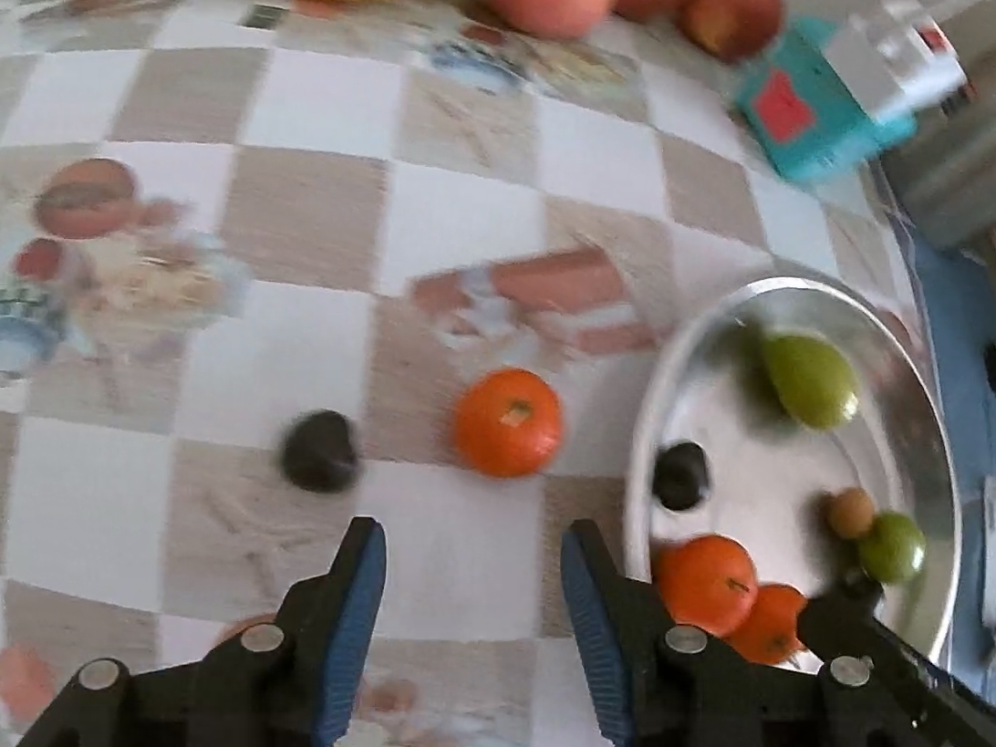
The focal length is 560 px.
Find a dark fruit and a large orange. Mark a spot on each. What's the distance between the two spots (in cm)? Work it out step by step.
Dark fruit: at (318, 452), depth ≈ 16.9 cm
Large orange: at (511, 416), depth ≈ 17.4 cm
Difference across the image ≈ 6.1 cm
Depth difference = 17.4 - 16.9 = 0.5 cm
Total distance = √(difference across the image² + depth difference²) = √(6.1² + 0.5²) = 6.1 cm
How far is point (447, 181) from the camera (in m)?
0.22
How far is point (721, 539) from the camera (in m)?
0.19
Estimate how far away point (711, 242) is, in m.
0.25
